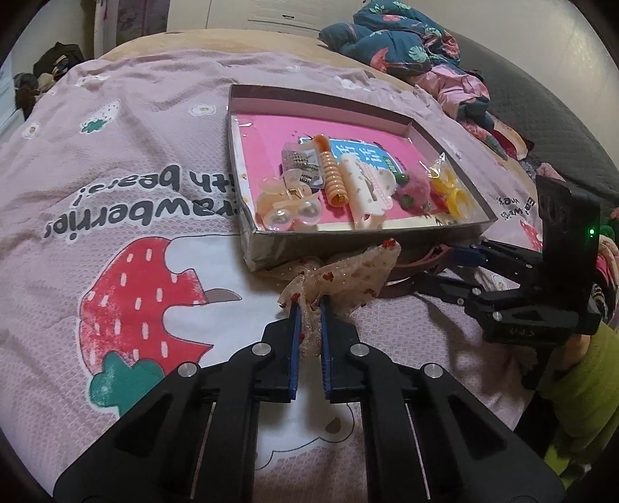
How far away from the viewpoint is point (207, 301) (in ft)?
0.419

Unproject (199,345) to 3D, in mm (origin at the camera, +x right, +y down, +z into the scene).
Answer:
(-59, 53, 110)

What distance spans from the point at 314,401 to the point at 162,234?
141mm

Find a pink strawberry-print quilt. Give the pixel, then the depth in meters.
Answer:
(128, 216), 0.136 meters

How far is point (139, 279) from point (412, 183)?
246 mm

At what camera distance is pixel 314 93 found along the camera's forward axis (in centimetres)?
27.3

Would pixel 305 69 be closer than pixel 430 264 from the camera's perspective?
No

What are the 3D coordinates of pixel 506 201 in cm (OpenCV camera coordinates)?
(41.5, -9.5, 36.7)

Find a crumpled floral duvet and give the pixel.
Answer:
[394,42]

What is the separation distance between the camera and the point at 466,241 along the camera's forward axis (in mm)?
237

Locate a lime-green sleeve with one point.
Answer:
(580, 371)

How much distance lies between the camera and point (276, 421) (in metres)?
0.097

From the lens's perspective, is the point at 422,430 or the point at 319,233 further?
the point at 319,233

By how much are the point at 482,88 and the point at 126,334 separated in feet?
3.904

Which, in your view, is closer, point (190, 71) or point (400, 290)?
point (400, 290)

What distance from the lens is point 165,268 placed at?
0.425ft

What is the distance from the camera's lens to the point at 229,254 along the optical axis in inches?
5.95

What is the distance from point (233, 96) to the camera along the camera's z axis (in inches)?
9.34

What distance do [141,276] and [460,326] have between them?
0.242 m

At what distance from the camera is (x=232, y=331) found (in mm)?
121
